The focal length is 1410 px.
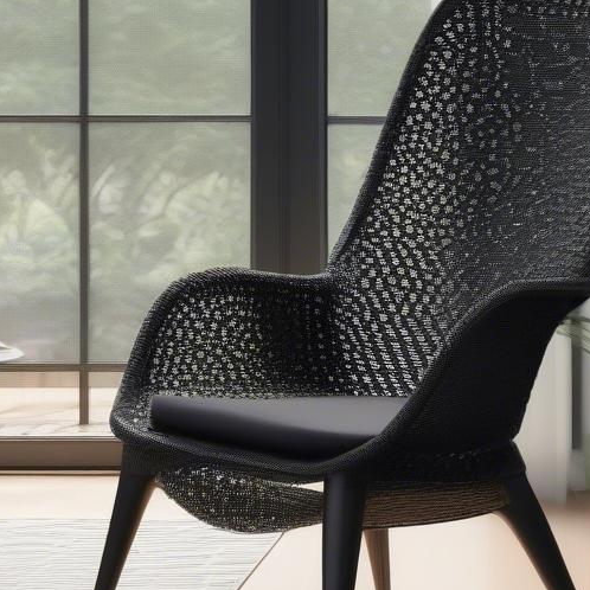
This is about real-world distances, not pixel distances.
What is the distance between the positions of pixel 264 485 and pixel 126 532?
0.91 ft

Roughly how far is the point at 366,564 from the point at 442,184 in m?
0.80

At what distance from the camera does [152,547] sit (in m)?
2.94

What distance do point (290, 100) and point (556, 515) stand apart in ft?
3.99

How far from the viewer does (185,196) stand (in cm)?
361

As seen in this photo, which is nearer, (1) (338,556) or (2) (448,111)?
(1) (338,556)

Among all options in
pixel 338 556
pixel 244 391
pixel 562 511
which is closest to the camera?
pixel 338 556

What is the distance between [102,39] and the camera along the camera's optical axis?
358 cm

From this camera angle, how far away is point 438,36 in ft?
8.40

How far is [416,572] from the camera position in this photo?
9.15 ft

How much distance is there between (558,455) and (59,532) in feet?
3.86

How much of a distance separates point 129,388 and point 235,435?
0.32 meters

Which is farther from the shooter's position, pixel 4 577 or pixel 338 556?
pixel 4 577

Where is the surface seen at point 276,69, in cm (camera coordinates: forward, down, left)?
(358, -58, 5)

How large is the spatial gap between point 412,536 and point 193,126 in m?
1.20

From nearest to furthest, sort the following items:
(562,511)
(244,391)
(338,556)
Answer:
(338,556), (244,391), (562,511)

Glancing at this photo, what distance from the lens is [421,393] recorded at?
1940mm

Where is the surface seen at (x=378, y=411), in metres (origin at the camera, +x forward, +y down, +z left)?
(2.17, 0.18, -0.13)

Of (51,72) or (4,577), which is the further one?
(51,72)

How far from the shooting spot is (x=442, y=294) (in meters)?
2.48

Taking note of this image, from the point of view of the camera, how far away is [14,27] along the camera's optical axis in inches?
140

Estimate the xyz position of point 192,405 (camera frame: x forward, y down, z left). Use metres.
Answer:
(2.13, 0.17, 0.15)

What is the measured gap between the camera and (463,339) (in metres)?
1.96
